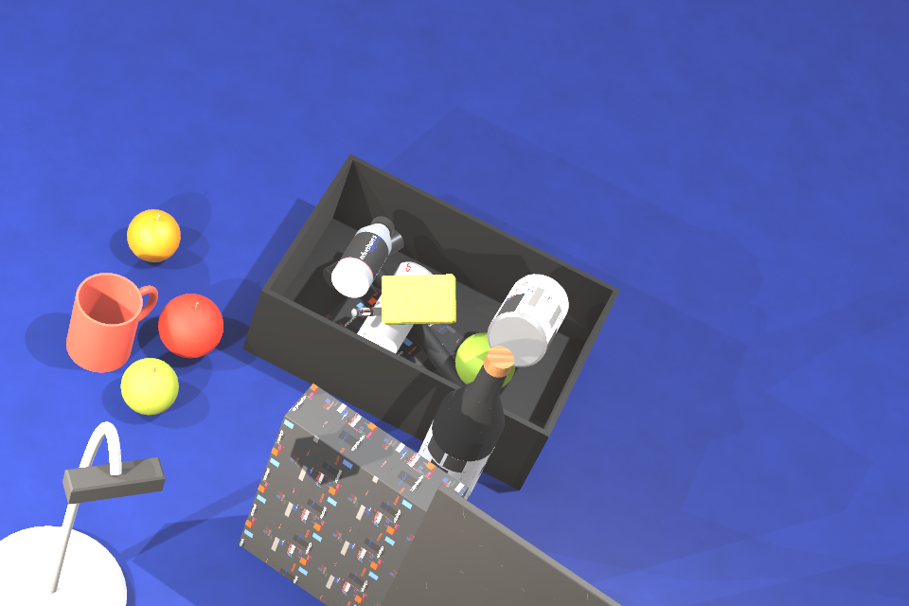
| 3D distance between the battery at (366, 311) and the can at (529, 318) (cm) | 20 |
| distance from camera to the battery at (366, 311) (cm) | 251 |
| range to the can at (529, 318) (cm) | 246 |
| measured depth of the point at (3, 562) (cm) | 227 |
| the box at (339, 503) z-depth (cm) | 223 |
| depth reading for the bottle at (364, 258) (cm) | 253 |
